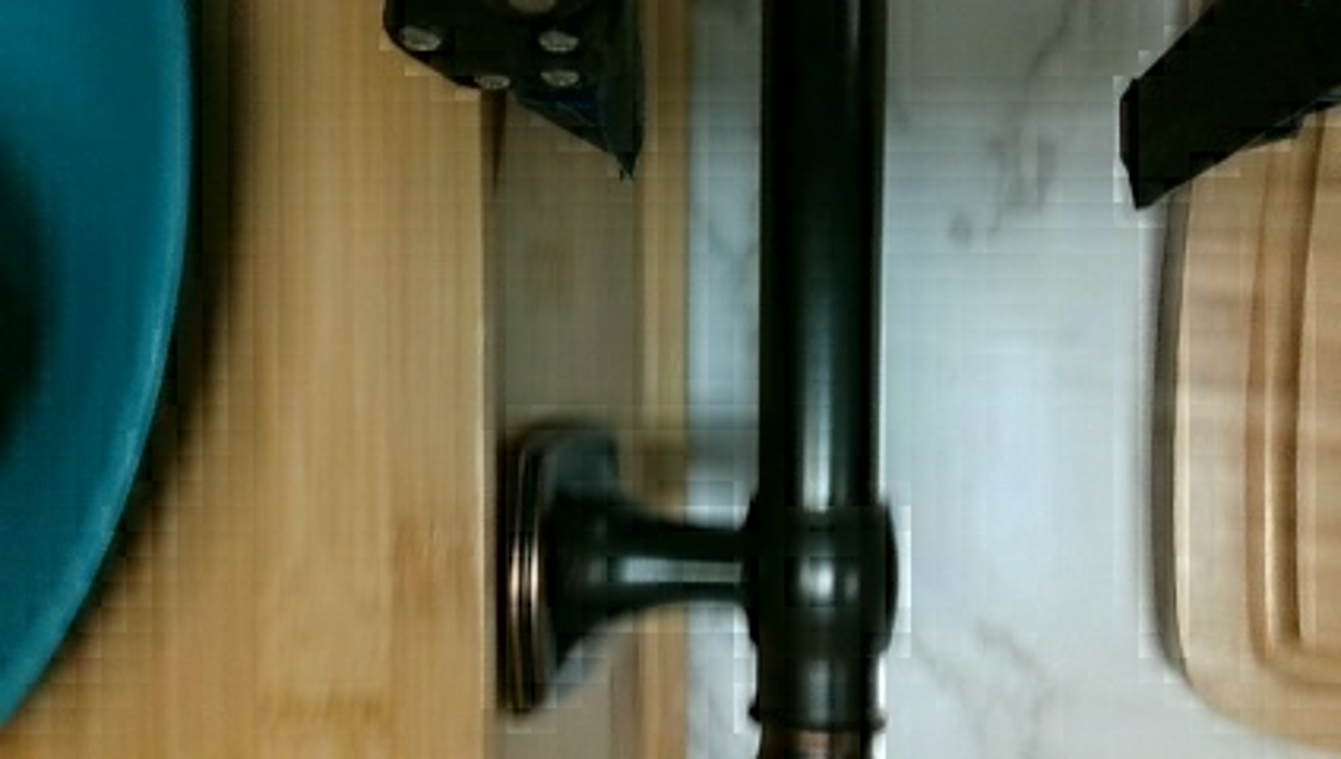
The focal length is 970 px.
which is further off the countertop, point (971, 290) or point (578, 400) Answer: point (578, 400)
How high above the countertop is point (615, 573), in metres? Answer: approx. 0.095 m
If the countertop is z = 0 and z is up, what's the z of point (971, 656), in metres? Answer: approx. 0.000 m
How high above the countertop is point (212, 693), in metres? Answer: approx. 0.129 m
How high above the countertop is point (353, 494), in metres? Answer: approx. 0.130 m
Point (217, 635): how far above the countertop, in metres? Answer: approx. 0.129 m
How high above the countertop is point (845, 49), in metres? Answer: approx. 0.089 m
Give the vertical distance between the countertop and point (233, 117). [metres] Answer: approx. 0.130 m
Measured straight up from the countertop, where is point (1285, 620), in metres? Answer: approx. 0.017 m
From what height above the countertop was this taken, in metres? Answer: approx. 0.256 m
